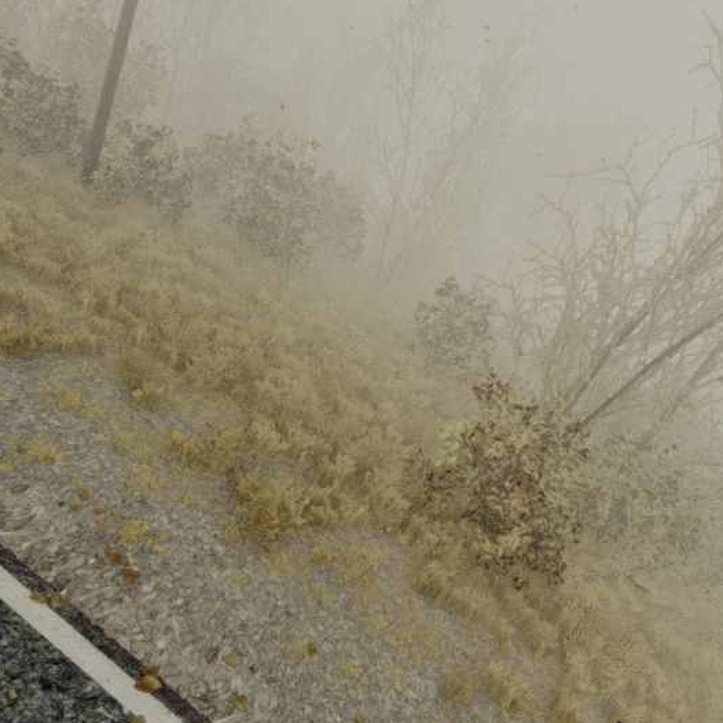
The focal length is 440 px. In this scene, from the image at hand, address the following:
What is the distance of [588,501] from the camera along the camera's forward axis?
7913 millimetres

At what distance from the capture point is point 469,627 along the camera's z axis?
17.8ft

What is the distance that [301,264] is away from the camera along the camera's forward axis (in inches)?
610

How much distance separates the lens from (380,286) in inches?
730

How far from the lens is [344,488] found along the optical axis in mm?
6889

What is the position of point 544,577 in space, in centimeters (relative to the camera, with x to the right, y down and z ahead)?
(284, 335, 648)

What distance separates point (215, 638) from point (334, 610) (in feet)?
4.33

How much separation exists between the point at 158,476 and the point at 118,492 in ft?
1.62

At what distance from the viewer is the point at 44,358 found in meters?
6.26

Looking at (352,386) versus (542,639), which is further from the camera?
(352,386)

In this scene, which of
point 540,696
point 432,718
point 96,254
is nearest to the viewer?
point 432,718

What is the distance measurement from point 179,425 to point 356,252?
50.7 feet

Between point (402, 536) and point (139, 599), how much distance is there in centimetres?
347

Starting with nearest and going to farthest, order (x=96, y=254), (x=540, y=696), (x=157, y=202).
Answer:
(x=540, y=696)
(x=96, y=254)
(x=157, y=202)

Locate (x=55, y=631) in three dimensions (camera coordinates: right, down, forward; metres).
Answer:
(-2.33, 2.08, 3.46)

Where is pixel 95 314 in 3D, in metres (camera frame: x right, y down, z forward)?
(-4.51, -0.79, 7.89)

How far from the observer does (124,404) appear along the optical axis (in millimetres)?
6156

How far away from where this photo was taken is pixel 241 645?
4082 millimetres

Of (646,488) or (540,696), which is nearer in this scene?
(540,696)

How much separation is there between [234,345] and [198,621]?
553 centimetres

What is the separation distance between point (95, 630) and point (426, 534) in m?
4.13

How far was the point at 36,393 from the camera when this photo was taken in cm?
564

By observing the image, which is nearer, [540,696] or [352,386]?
[540,696]
